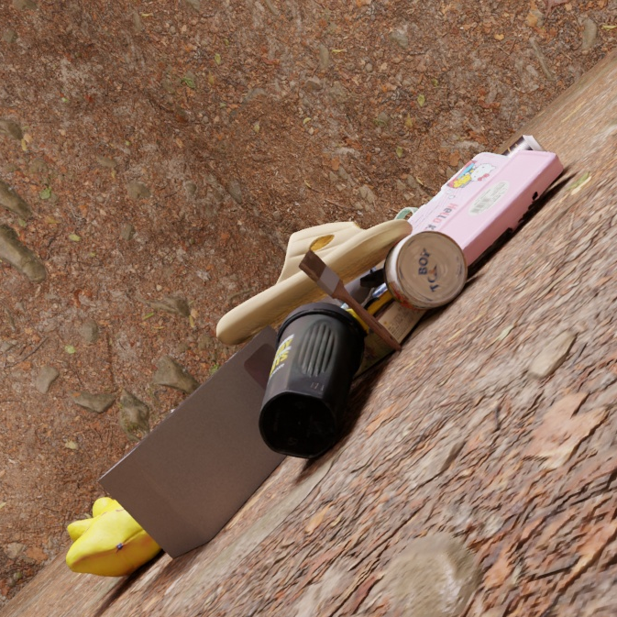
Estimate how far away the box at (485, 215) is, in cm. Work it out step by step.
Edge pixels: (412, 231), (563, 166)
Actual size parallel to the image plane ≈ 20.4 cm
Size in the image = √((563 − 412)² + (231 − 166)²) = 164 px
Focal length ≈ 840 px
Depth = focal length × actual size ÷ size in the image = 840 × 20.4 ÷ 164 = 104.5 cm
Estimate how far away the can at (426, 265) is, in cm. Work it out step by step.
Edge pixels: (384, 269), (467, 269)
Actual size parallel to the image plane ≈ 9.2 cm
Size in the image = 467 − 384 = 83 px
Depth = focal length × actual size ÷ size in the image = 840 × 9.2 ÷ 83 = 93.1 cm
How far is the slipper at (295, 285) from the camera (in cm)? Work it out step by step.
Edge pixels: (222, 342), (403, 220)
Actual size parallel to the image plane ≈ 25.3 cm
Size in the image = √((403 − 222)² + (342 − 220)²) = 218 px
Depth = focal length × actual size ÷ size in the image = 840 × 25.3 ÷ 218 = 97.5 cm
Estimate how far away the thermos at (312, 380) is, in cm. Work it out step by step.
Edge pixels: (329, 303), (294, 457)
Actual size parallel to the image plane ≈ 15.7 cm
Size in the image = √((329 − 294)² + (457 − 303)²) = 158 px
Depth = focal length × actual size ÷ size in the image = 840 × 15.7 ÷ 158 = 83.5 cm
